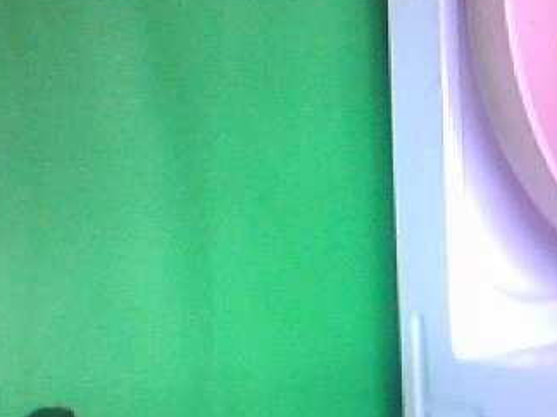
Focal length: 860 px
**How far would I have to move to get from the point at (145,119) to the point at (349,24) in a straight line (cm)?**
8.8 centimetres

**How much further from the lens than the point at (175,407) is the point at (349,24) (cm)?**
4.3 centimetres

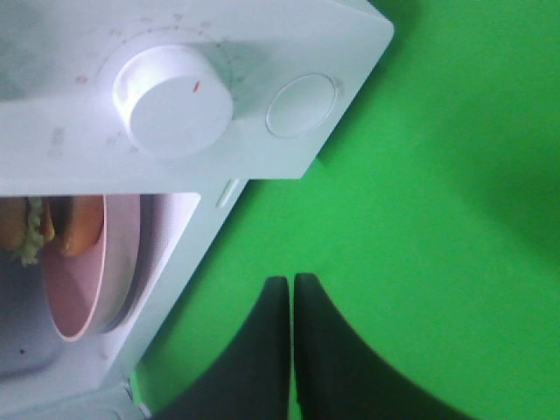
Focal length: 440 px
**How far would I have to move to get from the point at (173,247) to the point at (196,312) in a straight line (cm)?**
8.4 centimetres

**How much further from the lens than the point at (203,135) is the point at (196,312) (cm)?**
19.9 centimetres

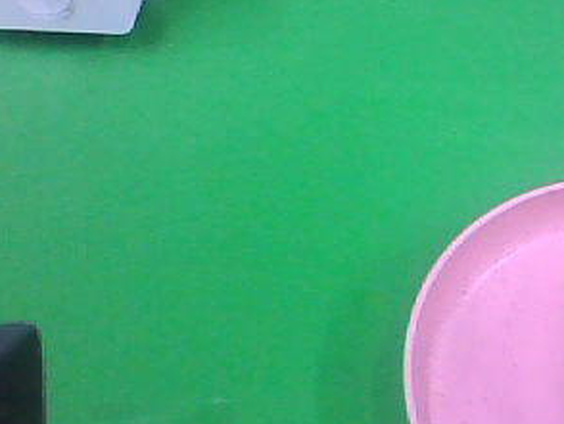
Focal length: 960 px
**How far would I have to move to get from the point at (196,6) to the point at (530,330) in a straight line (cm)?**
27.6 centimetres

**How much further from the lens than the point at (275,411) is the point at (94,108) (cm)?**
11.4 centimetres

